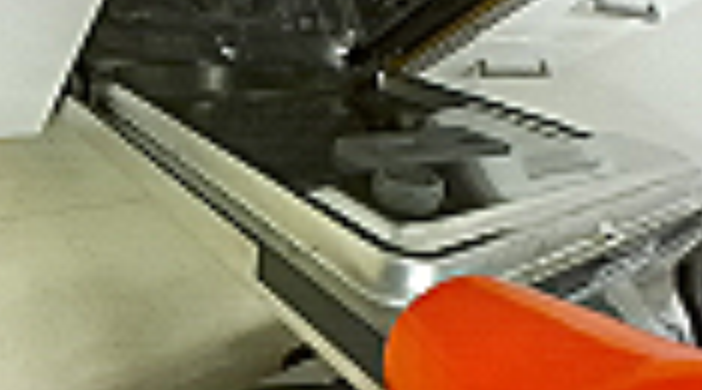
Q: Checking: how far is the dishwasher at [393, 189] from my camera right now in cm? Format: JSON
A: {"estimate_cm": 39.3}
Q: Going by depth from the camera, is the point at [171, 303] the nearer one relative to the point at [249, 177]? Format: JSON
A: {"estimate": false}
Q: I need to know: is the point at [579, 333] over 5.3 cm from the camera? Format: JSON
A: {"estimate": true}
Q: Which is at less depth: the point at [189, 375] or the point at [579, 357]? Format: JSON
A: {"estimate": "point at [579, 357]"}
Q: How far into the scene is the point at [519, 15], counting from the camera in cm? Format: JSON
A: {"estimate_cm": 92.3}
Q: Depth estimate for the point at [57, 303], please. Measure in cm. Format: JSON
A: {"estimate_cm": 82.7}
